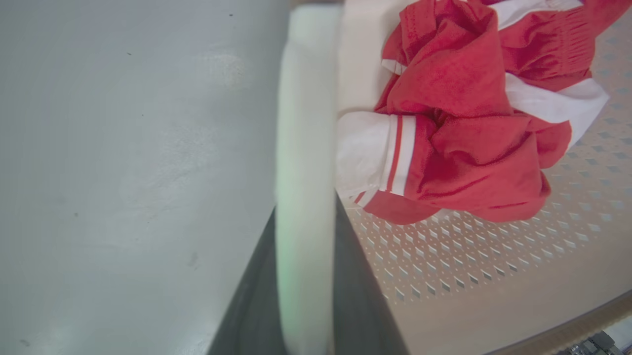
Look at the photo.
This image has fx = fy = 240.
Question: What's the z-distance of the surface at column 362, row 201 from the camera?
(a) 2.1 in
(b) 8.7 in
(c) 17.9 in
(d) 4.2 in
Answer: b

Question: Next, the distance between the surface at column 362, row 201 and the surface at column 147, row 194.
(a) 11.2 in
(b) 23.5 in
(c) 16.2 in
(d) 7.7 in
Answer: d

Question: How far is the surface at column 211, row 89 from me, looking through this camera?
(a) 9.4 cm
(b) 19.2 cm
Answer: b

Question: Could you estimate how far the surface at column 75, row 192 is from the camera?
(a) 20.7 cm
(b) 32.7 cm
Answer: a

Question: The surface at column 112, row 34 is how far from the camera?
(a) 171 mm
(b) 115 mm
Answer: a

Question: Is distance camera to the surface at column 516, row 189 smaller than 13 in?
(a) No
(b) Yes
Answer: b

